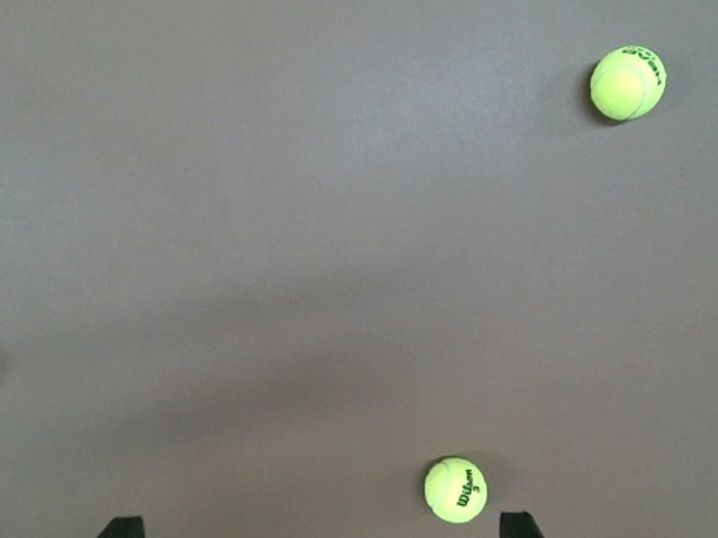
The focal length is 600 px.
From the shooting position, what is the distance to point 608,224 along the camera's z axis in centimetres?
63.4

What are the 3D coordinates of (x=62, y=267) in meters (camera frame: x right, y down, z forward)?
(-0.321, -0.001, 0.651)

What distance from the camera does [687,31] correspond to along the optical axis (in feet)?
1.98

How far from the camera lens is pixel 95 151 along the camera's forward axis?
631 mm

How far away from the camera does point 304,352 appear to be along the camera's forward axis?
26.02 inches

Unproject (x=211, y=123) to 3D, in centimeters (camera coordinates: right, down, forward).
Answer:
(-15.1, -14.9, 62.5)

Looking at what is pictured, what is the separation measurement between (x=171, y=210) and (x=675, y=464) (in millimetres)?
634

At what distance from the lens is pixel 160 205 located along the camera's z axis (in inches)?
25.14

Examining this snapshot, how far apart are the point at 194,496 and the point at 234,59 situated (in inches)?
19.21

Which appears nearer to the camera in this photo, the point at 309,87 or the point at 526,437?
the point at 309,87

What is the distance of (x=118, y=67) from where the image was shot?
0.62m

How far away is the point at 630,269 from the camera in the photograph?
64.1 centimetres

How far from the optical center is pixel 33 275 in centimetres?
65.3

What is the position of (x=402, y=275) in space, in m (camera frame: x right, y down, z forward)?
(0.047, 0.007, 0.646)

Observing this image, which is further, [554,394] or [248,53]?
[554,394]

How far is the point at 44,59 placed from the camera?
24.31 inches

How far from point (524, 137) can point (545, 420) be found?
31.3cm

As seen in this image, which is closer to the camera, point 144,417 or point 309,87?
point 309,87

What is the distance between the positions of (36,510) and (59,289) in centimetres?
27.4

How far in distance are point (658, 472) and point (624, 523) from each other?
74mm
